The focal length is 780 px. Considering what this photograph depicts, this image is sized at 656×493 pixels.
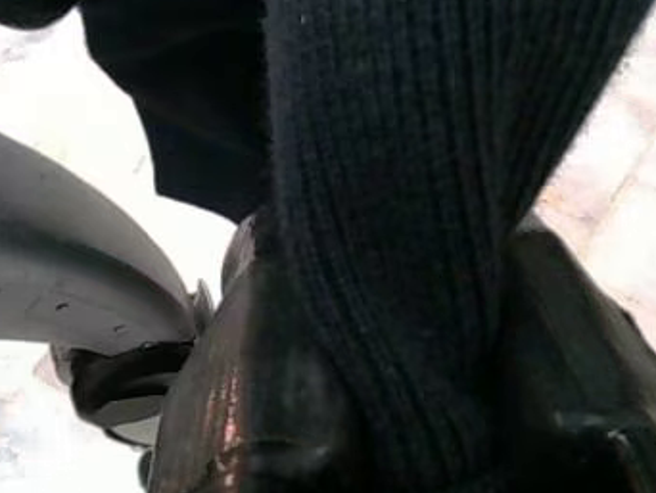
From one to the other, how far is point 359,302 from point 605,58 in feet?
0.09

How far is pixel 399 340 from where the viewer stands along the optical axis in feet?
0.20

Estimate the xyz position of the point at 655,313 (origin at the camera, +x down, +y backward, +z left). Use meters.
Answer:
(0.071, -0.812, -0.347)

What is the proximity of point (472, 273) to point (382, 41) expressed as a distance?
0.062ft

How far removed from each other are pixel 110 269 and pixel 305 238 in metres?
0.30

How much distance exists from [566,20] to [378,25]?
14 millimetres

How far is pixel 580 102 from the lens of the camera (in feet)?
0.20

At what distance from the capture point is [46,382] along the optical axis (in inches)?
35.26

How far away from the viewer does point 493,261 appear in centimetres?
6.1

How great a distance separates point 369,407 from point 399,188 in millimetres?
17

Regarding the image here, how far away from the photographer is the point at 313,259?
61 mm

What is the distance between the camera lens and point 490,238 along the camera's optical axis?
0.06 metres

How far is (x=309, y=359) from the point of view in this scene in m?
0.06

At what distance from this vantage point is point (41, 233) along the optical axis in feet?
1.02

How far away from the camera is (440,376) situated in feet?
0.20

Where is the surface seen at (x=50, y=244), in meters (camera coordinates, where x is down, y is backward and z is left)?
(-0.001, -0.317, 0.113)

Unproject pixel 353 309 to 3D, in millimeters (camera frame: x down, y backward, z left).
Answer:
(5, -60, -2)
